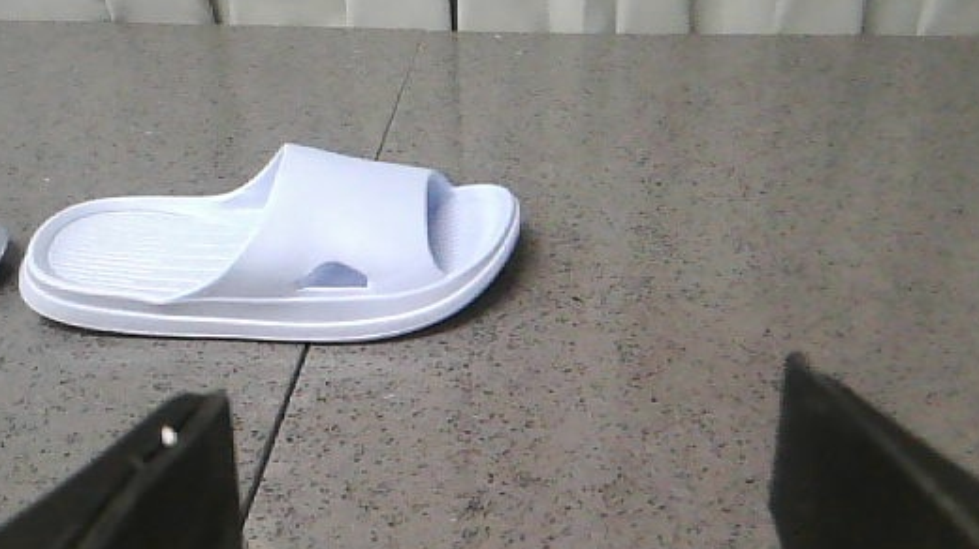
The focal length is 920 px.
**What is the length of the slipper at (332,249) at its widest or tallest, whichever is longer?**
9.0 inches

